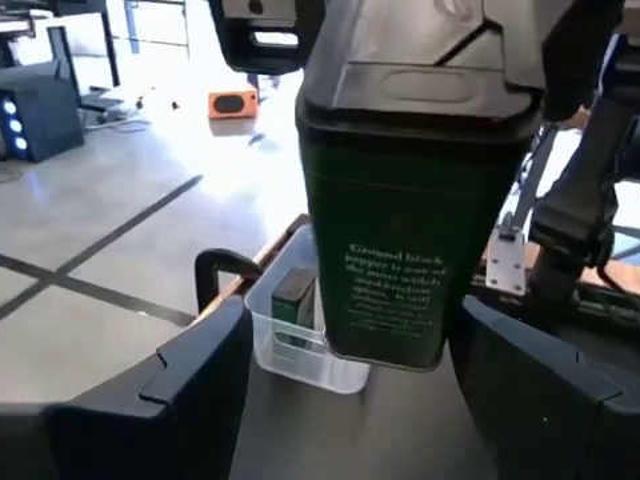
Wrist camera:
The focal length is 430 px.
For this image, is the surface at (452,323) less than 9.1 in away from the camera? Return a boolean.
True

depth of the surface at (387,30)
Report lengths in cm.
7.2 cm.

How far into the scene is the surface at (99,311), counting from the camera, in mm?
1738 mm.

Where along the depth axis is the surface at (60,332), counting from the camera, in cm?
162.5 cm.

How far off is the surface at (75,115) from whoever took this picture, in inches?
125.8 in.

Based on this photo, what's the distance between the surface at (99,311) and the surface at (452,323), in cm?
190.6 cm.

